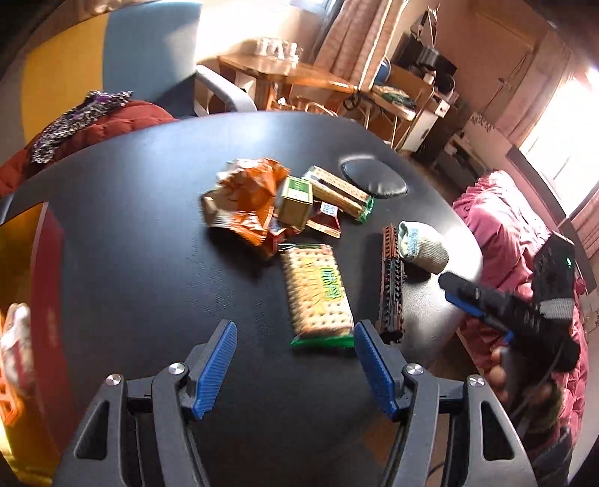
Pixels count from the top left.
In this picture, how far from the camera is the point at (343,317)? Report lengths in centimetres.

18.9 centimetres

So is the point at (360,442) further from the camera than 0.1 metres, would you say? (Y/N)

Y

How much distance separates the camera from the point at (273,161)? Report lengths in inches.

9.5 inches

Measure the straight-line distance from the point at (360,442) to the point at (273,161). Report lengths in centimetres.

29.8 centimetres

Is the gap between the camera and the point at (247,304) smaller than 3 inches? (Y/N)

N

